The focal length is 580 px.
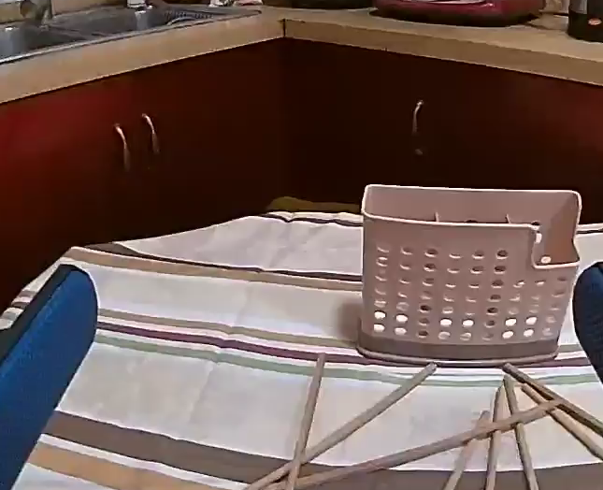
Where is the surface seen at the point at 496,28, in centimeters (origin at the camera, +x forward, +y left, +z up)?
(95.6, -35.9, 38.6)

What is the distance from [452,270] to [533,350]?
0.122m

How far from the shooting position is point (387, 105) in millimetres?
1024

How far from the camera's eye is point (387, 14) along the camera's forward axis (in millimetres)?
1096

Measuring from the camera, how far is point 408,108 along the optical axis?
100.0 centimetres

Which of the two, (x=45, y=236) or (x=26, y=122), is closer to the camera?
(x=26, y=122)

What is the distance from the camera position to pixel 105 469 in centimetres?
39.8

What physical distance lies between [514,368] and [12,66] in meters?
0.756

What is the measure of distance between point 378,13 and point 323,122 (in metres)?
0.255

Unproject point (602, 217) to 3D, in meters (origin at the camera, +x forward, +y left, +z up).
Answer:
(0.840, -0.480, 0.025)

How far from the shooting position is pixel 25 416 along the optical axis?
0.091 m

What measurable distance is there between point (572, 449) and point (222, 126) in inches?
33.67

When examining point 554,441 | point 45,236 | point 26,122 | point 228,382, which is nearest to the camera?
point 554,441

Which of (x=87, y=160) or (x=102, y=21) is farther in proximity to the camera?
(x=102, y=21)

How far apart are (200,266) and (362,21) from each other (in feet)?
2.094

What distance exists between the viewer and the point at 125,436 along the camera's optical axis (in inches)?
16.95

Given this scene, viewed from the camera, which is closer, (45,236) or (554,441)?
(554,441)

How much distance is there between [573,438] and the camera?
0.407 metres

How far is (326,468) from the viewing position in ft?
1.341

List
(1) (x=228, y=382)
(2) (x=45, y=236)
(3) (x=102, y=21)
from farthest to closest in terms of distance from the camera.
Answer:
1. (3) (x=102, y=21)
2. (2) (x=45, y=236)
3. (1) (x=228, y=382)

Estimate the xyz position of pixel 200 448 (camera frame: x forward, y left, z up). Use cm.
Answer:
(42.5, 7.8, -16.0)

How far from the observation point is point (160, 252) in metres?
0.699

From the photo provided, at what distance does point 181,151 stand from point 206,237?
1.104 feet
